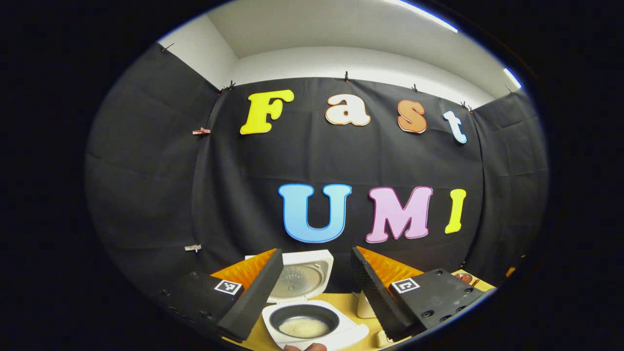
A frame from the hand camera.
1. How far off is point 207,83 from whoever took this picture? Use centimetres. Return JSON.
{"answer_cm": 66.7}
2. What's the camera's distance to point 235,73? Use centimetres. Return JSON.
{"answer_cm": 88.9}
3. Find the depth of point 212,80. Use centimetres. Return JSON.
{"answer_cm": 78.3}
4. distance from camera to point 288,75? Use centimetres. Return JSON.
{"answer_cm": 81.7}
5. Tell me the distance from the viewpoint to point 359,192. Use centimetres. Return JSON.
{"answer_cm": 67.1}
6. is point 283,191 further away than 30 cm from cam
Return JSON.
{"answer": true}
